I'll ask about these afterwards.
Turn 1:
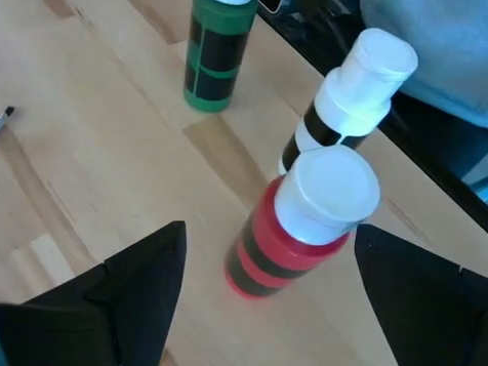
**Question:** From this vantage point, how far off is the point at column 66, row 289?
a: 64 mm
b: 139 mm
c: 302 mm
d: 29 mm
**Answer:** a

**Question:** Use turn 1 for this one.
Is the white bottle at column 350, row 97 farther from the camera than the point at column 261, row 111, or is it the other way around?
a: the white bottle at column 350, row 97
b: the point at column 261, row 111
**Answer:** b

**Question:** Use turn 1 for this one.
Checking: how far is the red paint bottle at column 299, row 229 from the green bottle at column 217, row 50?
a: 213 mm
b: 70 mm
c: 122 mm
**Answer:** c

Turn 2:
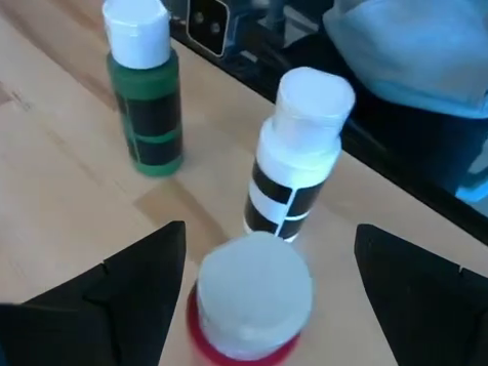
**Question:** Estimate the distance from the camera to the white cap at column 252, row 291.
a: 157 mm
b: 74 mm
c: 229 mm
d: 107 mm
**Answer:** b

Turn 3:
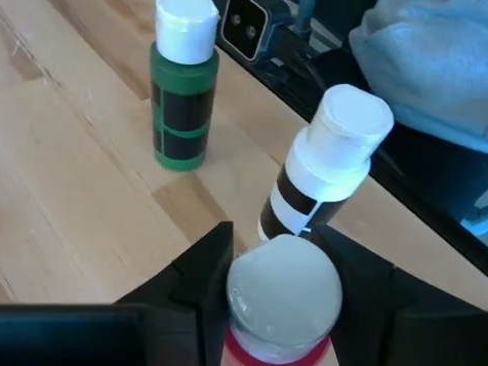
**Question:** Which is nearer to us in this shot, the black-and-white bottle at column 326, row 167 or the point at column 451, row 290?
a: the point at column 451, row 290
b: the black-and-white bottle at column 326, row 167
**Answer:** b

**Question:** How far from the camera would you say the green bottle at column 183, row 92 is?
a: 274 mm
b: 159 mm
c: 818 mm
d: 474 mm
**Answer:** b

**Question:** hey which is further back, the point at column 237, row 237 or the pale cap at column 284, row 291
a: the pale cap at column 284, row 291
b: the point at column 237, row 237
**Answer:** b

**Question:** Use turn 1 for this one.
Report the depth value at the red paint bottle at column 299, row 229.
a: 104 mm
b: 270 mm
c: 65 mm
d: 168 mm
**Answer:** a

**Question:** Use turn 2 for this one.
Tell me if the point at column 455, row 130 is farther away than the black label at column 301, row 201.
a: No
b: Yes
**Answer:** b

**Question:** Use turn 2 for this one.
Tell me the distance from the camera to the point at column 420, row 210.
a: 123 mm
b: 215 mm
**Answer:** b

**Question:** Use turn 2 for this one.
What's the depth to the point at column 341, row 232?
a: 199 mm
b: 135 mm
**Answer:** a

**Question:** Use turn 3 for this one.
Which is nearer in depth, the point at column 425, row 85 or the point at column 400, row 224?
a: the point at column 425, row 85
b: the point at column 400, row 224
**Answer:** b

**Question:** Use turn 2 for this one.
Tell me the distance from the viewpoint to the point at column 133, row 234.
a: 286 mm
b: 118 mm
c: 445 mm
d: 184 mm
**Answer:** d

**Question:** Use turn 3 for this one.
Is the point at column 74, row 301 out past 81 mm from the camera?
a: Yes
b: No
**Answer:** a

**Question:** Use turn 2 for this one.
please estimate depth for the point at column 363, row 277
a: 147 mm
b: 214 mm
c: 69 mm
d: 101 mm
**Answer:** d

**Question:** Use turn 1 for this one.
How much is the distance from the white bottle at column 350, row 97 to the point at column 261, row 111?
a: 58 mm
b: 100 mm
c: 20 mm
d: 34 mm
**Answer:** b

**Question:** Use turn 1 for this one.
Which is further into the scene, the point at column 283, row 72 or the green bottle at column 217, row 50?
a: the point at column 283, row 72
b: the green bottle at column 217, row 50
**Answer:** a

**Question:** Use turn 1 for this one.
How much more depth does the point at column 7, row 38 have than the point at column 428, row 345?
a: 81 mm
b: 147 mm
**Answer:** b

